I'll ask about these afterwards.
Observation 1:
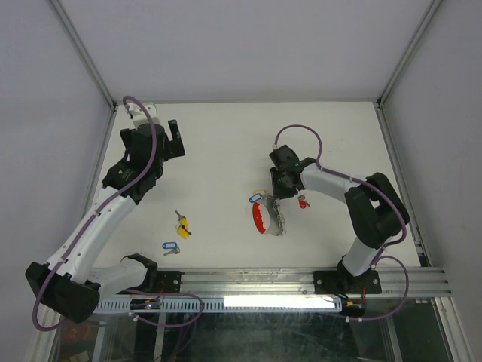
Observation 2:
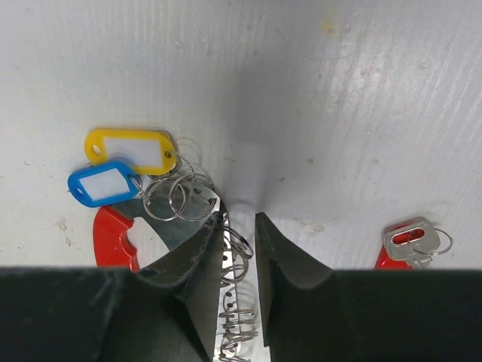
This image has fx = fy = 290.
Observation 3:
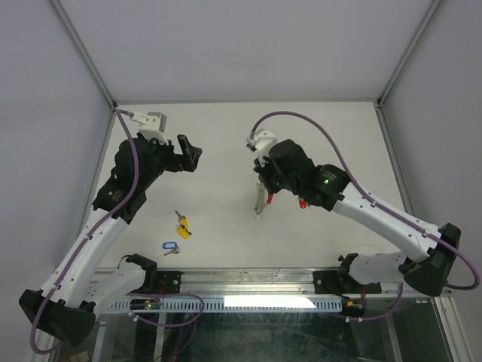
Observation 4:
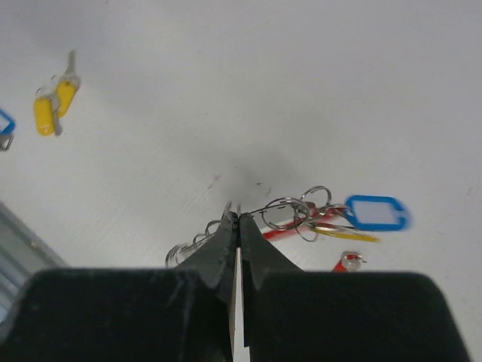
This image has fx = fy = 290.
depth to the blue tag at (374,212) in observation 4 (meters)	0.375
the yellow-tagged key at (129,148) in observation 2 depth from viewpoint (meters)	0.147
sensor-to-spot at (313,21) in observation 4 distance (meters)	0.384
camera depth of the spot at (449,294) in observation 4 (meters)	0.373
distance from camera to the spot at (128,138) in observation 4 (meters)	0.368
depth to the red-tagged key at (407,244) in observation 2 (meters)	0.148
